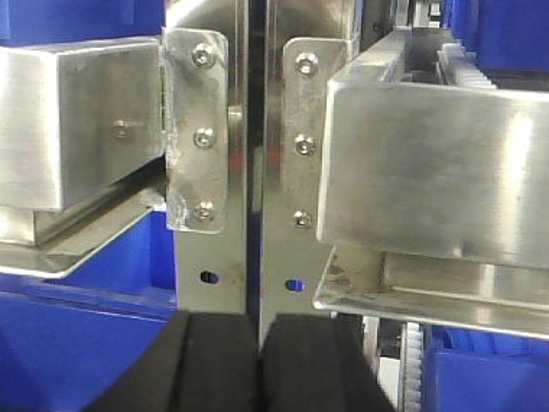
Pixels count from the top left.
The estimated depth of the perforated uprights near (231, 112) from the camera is 0.420 m.
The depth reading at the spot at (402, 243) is 0.293 m.
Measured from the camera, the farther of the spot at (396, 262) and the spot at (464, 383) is the spot at (464, 383).
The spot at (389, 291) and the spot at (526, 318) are 0.058 m apart.
